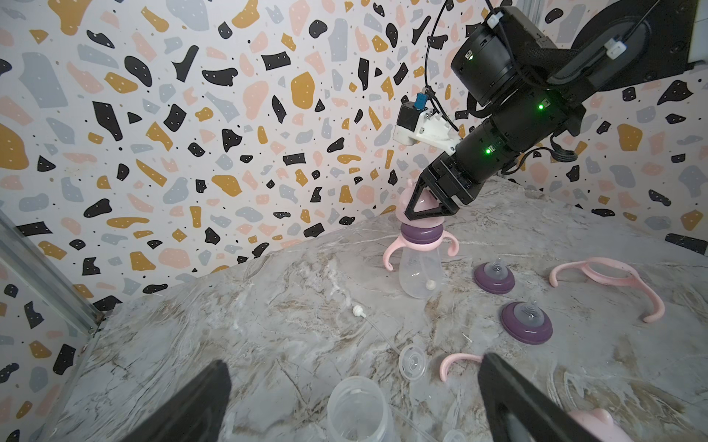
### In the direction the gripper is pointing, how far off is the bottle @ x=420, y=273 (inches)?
12.8

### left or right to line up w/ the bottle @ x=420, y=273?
right

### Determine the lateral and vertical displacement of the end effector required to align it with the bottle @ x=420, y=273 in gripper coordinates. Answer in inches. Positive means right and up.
(5.3, -7.7)

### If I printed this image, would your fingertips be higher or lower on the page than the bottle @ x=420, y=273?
lower

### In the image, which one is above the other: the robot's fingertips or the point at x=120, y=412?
the robot's fingertips

